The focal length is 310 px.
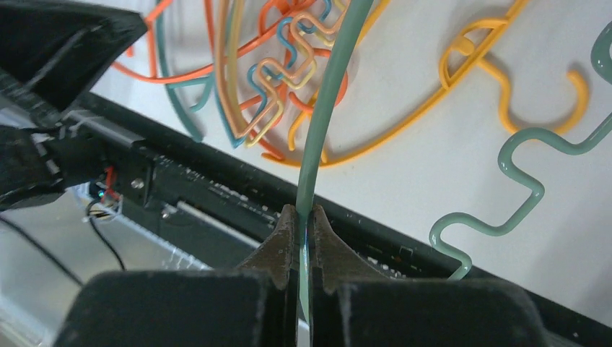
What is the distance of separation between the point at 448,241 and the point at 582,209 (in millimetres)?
108

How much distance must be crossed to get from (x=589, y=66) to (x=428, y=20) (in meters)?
0.123

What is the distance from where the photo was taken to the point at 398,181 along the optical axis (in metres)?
0.303

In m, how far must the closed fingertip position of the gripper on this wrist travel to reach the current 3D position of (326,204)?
0.193

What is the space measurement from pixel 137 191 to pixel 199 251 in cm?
11.8

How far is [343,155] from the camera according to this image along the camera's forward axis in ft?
1.039

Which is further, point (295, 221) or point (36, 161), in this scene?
point (36, 161)

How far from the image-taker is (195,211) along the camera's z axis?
400mm

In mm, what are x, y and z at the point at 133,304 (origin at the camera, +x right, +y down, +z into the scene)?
(-18, 13, 31)

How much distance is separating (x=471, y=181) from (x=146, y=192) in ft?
1.277

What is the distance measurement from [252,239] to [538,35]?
1.115 ft

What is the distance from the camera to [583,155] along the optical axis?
0.804 feet

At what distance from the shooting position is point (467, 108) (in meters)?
0.266

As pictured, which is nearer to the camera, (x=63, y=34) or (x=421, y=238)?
(x=63, y=34)

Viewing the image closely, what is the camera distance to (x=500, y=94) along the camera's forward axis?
0.255m

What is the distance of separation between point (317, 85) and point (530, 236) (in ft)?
0.778

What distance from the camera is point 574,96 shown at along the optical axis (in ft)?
0.780

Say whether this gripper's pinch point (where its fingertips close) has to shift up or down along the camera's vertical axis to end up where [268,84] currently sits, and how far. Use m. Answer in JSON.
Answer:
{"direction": "up", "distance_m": 0.098}

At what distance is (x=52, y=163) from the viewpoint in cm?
35.7

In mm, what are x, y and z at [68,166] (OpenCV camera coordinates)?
(-290, -9, 372)

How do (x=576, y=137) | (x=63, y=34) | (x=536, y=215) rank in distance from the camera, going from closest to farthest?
(x=63, y=34), (x=576, y=137), (x=536, y=215)

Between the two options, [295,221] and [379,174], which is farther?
[379,174]

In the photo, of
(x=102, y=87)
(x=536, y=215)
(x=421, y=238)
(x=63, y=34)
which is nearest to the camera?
(x=63, y=34)

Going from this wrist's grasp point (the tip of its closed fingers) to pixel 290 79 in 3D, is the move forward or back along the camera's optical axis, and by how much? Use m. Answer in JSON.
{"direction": "forward", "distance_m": 0.134}

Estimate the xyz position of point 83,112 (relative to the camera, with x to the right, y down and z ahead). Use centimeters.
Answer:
(-32.0, -8.7, 43.6)

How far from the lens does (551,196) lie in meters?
0.260

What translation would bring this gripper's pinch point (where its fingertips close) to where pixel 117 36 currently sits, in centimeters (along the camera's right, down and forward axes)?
(-11.4, -10.0, 3.8)
